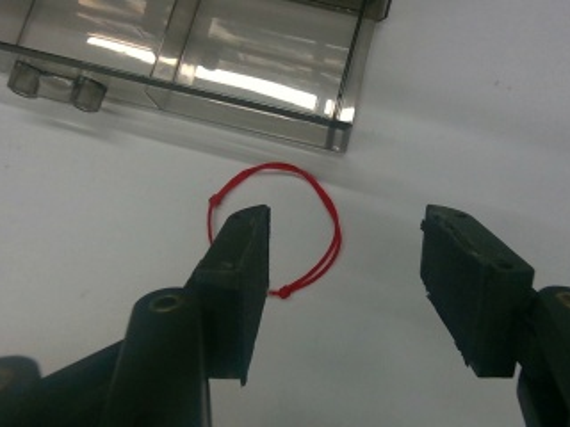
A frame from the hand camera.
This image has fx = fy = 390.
At what distance from the camera does pixel 401,25 appear? -> 16.9 cm
What's the range from the camera to pixel 31,193? -> 16.4 cm
Not the pixel distance, the real one: how far is pixel 52,265 from pixel 227,80? -> 10.2 cm
Please tell me the depth of pixel 567,36 as seen from the camera. -> 16.3 cm
Is it more than 20 cm from the camera to pixel 398,237? (yes/no) -> no
What's the range from the camera to pixel 52,265? -> 15.8 cm
depth from camera for pixel 27,221 -> 16.2 cm
What's the range from the camera to pixel 227,80? -> 16.8 cm
